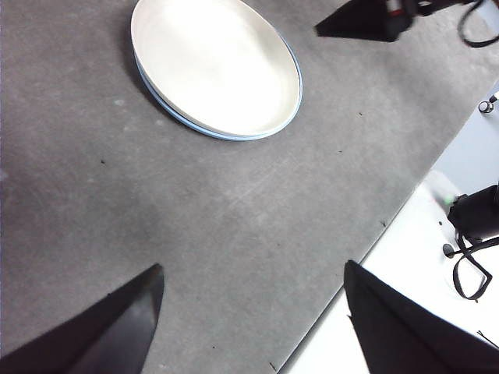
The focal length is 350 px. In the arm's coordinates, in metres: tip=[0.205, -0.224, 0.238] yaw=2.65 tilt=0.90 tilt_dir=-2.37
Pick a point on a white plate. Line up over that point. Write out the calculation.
White plate: pixel (222, 68)
Spot straight below the gripper: (169, 333)
Gap right in the image ≈ 0.030 m
Gap up in the image ≈ 0.298 m
Image right, in the arm's axes = (cos(yaw), sin(yaw)) = (cos(2.65), sin(2.65)) = (-0.882, 0.472)
Image up, in the arm's axes = (-sin(yaw), cos(yaw)) = (-0.472, -0.882)
Move = gap right · image right + gap up · image up = 0.030 · (-0.882, 0.472) + 0.298 · (-0.472, -0.882) = (-0.167, -0.249) m
Target = tip + move = (0.205, -0.224) + (-0.167, -0.249) = (0.038, -0.473) m
Distance to move = √((-0.167)² + (-0.249)²) = 0.300 m
Lined up before the move (within 0.02 m)? 0.300 ≥ 0.02, so no
